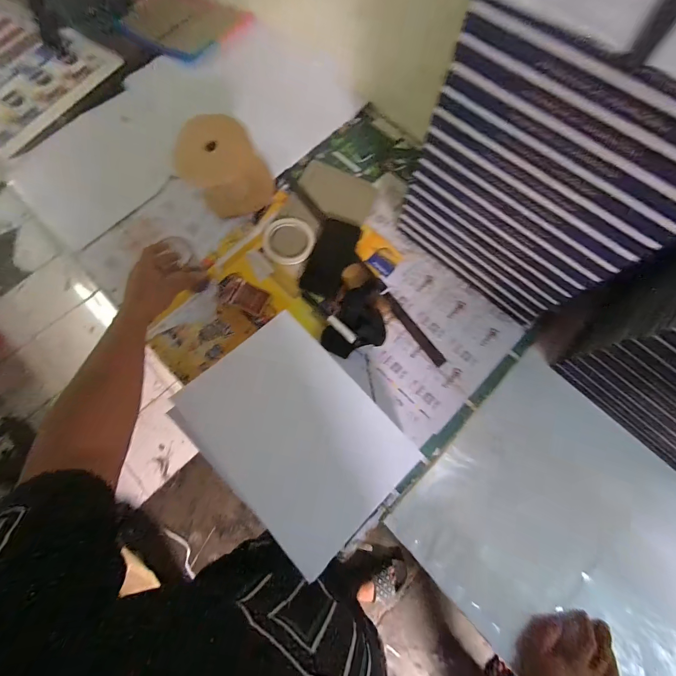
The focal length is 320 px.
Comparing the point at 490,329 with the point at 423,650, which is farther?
the point at 423,650

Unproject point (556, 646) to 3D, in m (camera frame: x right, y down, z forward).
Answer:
(0.319, 0.451, 0.474)

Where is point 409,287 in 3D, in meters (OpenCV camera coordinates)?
(0.135, -0.095, 0.613)

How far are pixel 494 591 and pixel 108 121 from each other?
122.7 cm

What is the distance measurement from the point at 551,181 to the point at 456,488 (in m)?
0.480

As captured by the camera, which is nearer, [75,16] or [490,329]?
[490,329]

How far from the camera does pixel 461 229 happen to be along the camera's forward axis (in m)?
0.533

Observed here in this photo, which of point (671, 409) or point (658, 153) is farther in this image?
point (671, 409)

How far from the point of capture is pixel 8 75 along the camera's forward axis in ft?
2.510

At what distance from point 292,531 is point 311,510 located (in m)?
0.036

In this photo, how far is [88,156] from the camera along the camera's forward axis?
759 millimetres

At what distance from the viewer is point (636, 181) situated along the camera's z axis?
0.316m

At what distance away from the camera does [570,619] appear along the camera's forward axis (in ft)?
1.578

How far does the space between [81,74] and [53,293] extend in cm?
111.1

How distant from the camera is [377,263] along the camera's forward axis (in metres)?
0.626

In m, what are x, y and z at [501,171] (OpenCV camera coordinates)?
(0.205, -0.209, 0.406)

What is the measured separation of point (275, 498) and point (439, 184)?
1.709ft

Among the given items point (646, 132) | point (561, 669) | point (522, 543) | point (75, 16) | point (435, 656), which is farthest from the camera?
point (435, 656)

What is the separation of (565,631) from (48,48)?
1563 millimetres

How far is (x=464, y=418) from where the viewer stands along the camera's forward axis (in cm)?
54.7

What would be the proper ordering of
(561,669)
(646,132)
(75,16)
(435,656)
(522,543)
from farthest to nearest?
(435,656) → (75,16) → (522,543) → (561,669) → (646,132)

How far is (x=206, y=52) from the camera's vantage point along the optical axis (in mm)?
754

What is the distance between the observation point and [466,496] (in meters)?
0.565
